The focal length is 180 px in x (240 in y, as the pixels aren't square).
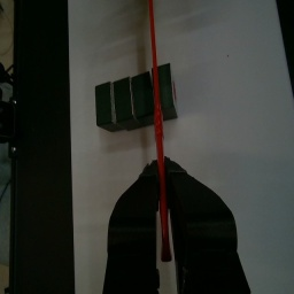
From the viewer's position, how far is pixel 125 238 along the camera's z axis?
0.07 m

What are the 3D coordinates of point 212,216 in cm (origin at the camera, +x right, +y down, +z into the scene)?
(2.7, 2.1, 7.4)

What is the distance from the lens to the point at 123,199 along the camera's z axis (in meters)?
0.09

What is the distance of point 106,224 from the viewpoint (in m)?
0.24

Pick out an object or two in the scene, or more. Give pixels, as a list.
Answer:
- roll (137, 100)
- thin red blade (155, 105)

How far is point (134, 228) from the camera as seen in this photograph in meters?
0.07

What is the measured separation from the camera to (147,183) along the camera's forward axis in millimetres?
102

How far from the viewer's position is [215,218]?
7.3 cm

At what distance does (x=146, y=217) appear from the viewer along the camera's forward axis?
0.248ft

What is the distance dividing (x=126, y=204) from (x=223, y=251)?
4.3cm

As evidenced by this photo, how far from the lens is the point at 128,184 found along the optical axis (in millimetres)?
239

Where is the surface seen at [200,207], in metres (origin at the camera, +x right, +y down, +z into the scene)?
(0.024, 0.020, 0.080)

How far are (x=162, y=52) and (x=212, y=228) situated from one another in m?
0.22
